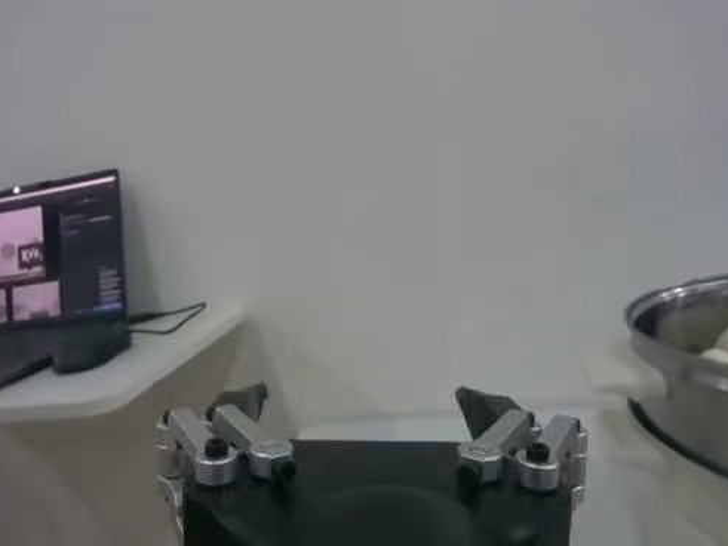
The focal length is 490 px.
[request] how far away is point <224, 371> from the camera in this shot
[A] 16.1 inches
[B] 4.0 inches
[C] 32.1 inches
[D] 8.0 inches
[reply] C
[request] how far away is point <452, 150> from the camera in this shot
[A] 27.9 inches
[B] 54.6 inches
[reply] A
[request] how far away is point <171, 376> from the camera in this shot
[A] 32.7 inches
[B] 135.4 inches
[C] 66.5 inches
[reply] A
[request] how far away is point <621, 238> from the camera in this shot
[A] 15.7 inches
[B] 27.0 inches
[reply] B
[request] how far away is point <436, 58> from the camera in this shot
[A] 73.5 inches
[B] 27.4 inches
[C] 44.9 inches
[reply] B
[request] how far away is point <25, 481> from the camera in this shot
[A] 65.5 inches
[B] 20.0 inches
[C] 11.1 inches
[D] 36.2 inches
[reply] D
